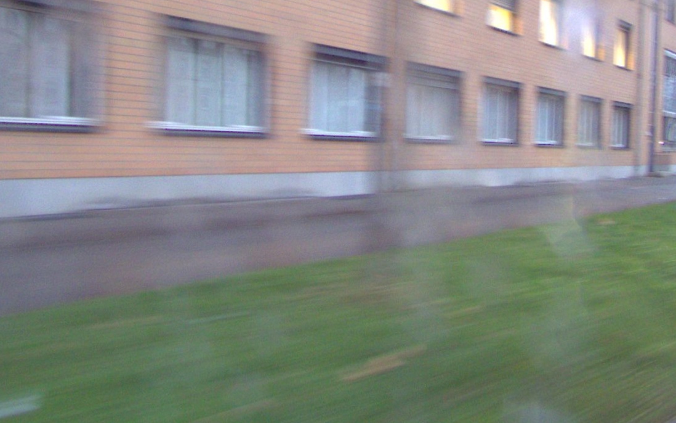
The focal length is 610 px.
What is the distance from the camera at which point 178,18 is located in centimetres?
1070

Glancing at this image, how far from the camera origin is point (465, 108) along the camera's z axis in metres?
18.0

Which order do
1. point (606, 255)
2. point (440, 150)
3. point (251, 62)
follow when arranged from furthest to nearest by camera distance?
1. point (440, 150)
2. point (251, 62)
3. point (606, 255)

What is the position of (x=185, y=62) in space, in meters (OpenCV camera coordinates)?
(-2.97, -2.78, 11.58)

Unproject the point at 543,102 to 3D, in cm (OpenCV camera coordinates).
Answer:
(771, -395, 2304)

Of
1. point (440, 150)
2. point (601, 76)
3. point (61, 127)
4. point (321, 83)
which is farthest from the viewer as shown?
point (601, 76)

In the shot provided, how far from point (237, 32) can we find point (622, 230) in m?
7.57

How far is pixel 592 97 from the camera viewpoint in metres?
25.3

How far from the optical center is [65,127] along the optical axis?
958 centimetres

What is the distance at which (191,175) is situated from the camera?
11.2 metres

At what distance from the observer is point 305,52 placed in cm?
1303

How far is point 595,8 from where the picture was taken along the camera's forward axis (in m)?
25.1

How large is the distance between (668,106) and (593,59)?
10.3 meters

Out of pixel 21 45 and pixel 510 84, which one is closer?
pixel 21 45

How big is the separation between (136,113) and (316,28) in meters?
4.74

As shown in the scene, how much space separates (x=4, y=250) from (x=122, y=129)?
398cm

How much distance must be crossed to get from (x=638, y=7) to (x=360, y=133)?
65.3 ft

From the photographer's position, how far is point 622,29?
2789 centimetres

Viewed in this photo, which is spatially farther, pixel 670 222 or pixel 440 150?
pixel 440 150

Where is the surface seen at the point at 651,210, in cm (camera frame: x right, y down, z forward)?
(628, -4, 1260)

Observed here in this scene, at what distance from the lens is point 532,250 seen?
778cm

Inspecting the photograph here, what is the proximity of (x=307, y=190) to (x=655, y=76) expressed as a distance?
24336mm

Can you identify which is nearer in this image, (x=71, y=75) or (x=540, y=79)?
(x=71, y=75)
